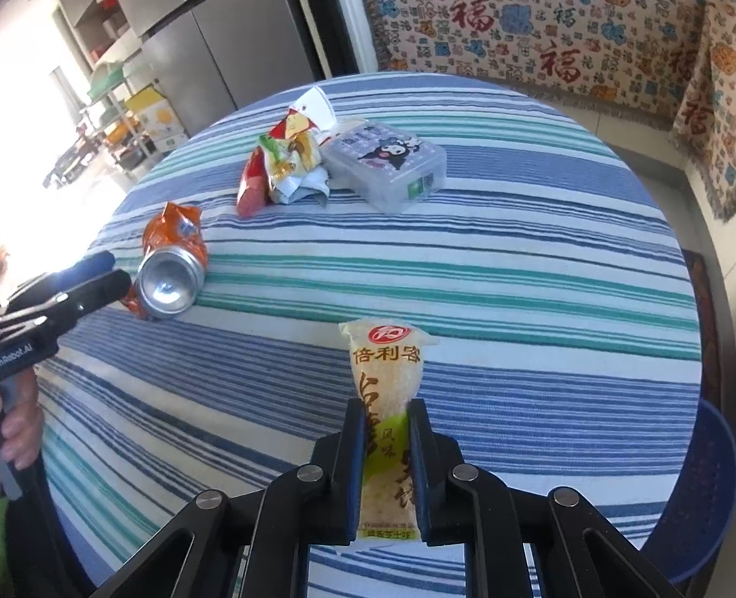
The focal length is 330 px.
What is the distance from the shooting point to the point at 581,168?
0.219 m

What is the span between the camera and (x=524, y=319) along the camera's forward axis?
162 millimetres

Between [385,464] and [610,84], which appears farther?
[610,84]

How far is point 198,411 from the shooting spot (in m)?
0.174

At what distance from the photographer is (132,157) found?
1.572 m

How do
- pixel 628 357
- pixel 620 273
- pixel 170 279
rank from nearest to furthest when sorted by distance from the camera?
pixel 628 357
pixel 620 273
pixel 170 279

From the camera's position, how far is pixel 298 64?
2.844 feet

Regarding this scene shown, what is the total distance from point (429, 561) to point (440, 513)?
84 mm

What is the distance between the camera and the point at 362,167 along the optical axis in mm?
212

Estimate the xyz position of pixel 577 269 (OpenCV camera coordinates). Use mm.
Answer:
(126, -20, 171)

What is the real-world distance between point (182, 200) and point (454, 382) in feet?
1.069

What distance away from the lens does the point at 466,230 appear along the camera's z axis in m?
0.201

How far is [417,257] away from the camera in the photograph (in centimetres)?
19.7

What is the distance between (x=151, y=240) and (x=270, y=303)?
0.315 feet

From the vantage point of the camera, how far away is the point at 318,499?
0.070 metres

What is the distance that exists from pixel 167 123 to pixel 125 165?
63.4cm

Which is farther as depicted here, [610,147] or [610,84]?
[610,147]

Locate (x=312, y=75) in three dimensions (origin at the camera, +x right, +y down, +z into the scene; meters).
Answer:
(-0.189, -0.742, 0.896)

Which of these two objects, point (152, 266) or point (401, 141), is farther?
point (401, 141)

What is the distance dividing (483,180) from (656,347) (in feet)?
0.550

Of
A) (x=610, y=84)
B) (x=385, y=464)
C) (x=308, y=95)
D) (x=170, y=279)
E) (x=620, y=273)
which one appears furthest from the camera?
(x=610, y=84)

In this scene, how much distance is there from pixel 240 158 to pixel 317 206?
157 mm

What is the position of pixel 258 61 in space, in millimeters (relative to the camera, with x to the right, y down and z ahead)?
(-388, -838, 890)
